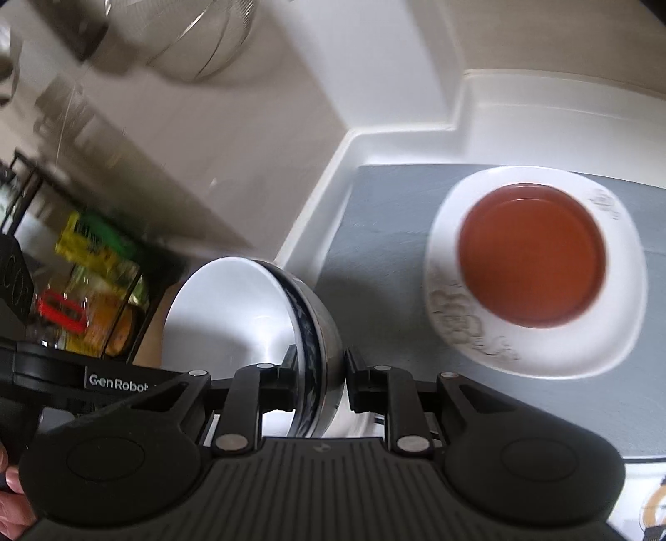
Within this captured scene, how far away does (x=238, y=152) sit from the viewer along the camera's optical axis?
10.74 inches

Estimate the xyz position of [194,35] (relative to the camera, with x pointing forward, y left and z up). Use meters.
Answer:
(0.172, 0.102, 0.192)

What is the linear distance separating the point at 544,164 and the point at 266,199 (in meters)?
0.329

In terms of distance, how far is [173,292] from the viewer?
1.628 feet

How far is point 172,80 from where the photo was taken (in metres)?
0.197

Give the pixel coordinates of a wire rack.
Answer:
(83, 283)

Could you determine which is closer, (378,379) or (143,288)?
(378,379)

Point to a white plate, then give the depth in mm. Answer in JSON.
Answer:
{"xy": [536, 346], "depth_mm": 205}

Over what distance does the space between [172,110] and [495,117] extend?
0.408 m

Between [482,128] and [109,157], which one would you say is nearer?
[109,157]

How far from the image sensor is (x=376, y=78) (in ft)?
0.981

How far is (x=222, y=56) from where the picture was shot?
8.40 inches

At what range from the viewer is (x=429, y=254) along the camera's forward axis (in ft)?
0.872

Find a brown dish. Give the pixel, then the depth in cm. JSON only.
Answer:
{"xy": [532, 254], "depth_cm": 23.7}

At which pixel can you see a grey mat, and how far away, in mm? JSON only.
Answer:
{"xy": [374, 233], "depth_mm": 343}

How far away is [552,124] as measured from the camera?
0.970ft

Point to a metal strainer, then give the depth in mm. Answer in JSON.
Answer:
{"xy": [199, 46], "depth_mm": 184}

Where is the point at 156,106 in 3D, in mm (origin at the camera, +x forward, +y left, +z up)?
(196, 135, 140)

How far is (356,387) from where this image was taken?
0.324ft

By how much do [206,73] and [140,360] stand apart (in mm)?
459

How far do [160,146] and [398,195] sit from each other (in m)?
0.260
